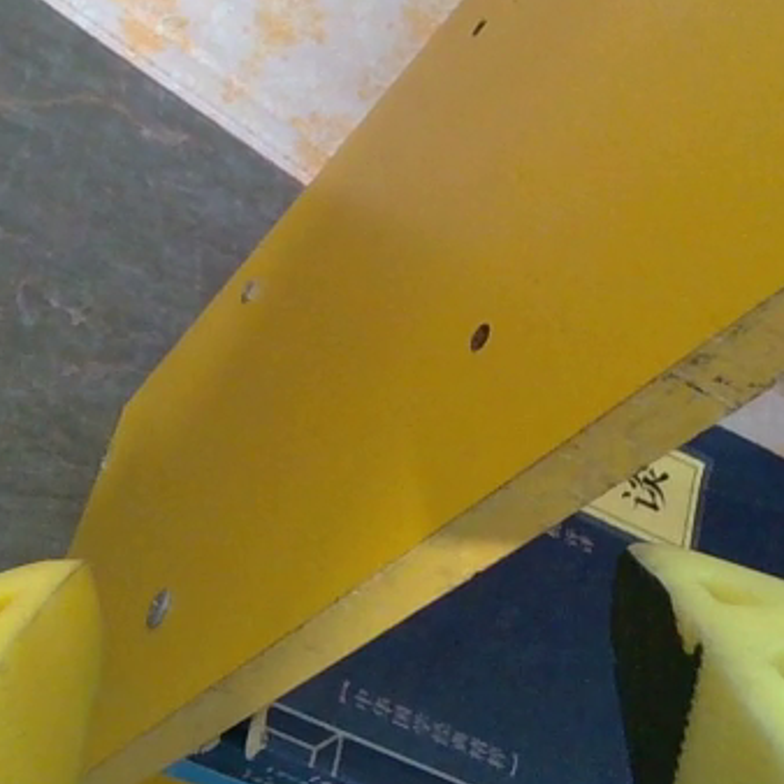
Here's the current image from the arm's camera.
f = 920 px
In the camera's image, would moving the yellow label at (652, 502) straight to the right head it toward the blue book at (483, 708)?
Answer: no
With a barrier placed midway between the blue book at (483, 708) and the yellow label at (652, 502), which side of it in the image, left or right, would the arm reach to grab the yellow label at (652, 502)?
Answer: right
